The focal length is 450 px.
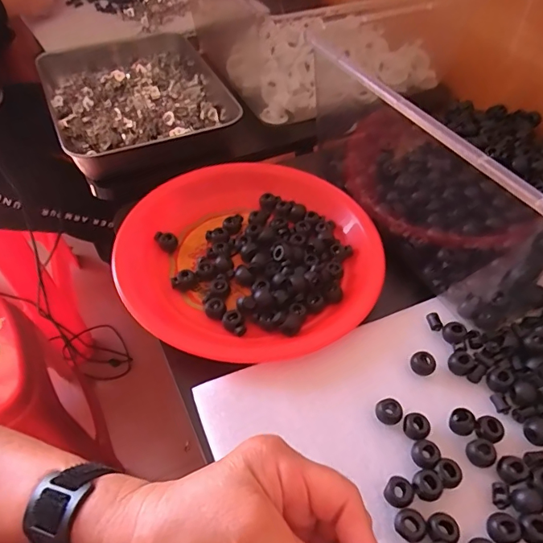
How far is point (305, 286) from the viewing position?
37.6 cm

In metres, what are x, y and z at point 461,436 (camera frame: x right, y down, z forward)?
(0.127, 0.111, 0.308)

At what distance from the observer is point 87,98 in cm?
54.9

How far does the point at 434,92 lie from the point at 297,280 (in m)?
0.402

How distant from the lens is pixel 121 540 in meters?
0.213

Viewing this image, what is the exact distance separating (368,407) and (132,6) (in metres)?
0.795

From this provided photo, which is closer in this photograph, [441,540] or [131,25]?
[441,540]

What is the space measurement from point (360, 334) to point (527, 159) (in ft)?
0.795

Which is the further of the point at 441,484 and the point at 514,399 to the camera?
the point at 514,399

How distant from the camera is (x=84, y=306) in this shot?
1.228 metres

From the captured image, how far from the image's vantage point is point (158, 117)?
0.508 meters

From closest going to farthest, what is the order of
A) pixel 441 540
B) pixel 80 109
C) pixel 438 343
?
pixel 441 540 → pixel 438 343 → pixel 80 109

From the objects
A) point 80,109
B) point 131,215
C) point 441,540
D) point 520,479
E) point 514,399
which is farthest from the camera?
point 80,109

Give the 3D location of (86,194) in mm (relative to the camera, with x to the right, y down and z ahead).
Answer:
(-369, -154, 889)

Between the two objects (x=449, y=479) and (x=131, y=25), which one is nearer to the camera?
(x=449, y=479)

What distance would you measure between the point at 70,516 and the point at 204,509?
76 mm

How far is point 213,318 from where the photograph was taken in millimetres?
369

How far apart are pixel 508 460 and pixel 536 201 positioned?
0.538 ft

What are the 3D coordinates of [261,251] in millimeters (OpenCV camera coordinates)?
(-9, -18, 404)

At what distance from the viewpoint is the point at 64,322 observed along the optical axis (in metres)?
1.082

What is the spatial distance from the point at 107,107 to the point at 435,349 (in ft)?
1.477

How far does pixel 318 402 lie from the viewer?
0.320 meters

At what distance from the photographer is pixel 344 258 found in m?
0.415
